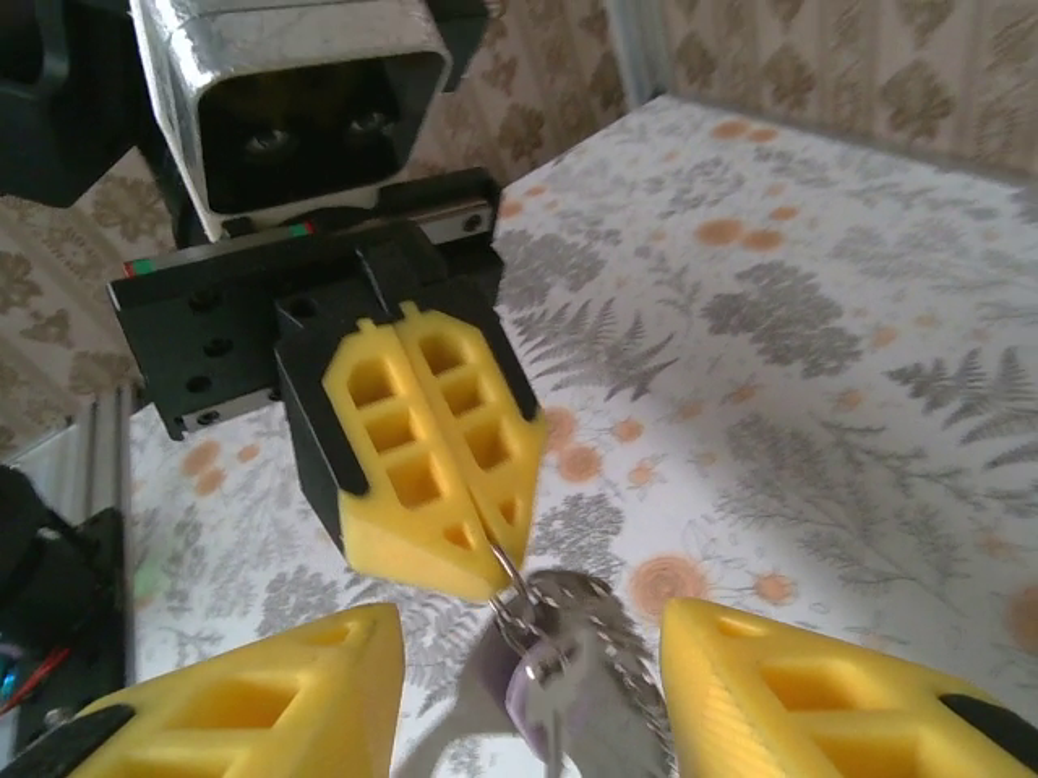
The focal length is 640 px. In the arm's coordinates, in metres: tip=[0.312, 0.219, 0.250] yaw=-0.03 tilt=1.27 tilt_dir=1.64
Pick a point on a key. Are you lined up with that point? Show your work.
Key: pixel (544, 696)
Spot straight below the gripper: below the picture
Gap right in the picture ≈ -0.015 m
Gap up in the picture ≈ 0.013 m
Picture right, in the arm's axes = (cos(yaw), sin(yaw)) = (cos(-0.03), sin(-0.03)) = (1.000, -0.030)
Picture up, in the arm's axes = (-sin(yaw), cos(yaw)) = (0.030, 1.000)
Move = gap right × picture right + gap up × picture up = -0.015 × (1.000, -0.030) + 0.013 × (0.030, 1.000) = (-0.015, 0.013) m
Target = tip + move = (0.312, 0.219) + (-0.015, 0.013) = (0.297, 0.232) m
Length of the move = √((-0.015)² + 0.013²) = 0.01985 m
Lined up (within 0.02 m)? 0.01985 < 0.02, so yes
